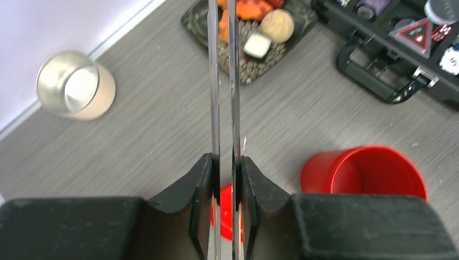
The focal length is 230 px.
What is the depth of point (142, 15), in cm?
47.9
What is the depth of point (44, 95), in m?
0.411
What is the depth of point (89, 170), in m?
0.445
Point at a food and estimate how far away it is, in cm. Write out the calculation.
Location: (277, 23)
Edge pixels: (266, 15), (290, 35)
Size in the image = sqrt((290 - 266)^2 + (35 - 15)^2) = 31 px
Real size: about 5.6 cm
Depth = focal length * real size / size in the image = 230 * 5.6 / 31 = 41.5 cm
